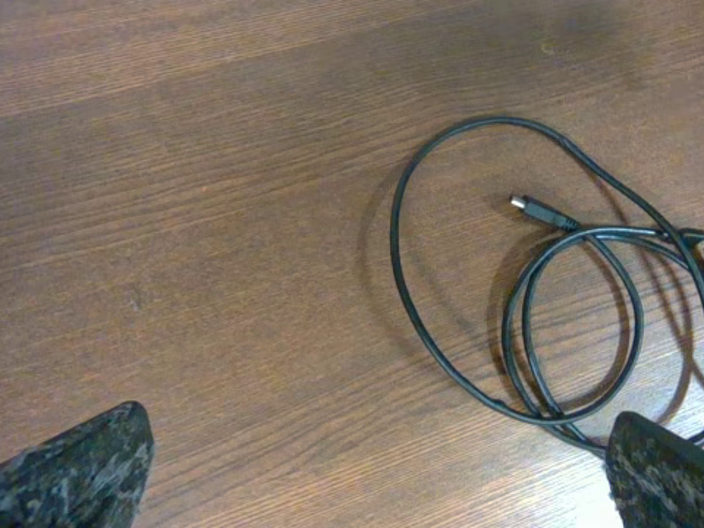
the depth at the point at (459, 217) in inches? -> 13.1 inches
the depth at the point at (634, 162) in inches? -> 13.6 inches
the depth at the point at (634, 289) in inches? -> 12.6 inches
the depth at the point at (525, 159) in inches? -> 13.5 inches
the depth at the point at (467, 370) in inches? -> 12.3 inches
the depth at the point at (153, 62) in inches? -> 13.4 inches
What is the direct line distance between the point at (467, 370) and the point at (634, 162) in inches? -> 8.1 inches
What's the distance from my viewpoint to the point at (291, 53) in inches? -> 13.7 inches
